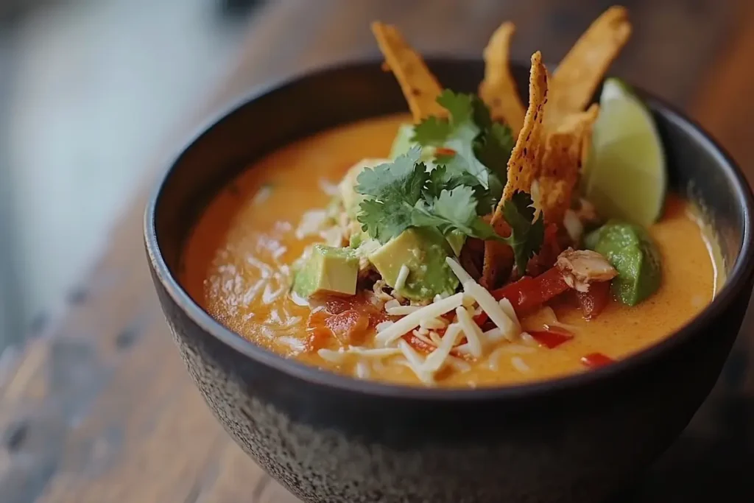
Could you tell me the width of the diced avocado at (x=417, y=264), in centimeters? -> That'd be about 1.8 centimetres.
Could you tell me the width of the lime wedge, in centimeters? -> That'd be about 2.3 centimetres.
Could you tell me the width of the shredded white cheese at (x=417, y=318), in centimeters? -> That'd be about 0.4 centimetres.
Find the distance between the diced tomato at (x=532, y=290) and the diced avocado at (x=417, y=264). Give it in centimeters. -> About 3.0 centimetres apart.
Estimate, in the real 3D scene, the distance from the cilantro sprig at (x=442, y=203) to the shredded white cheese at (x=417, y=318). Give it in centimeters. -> About 3.1 centimetres.
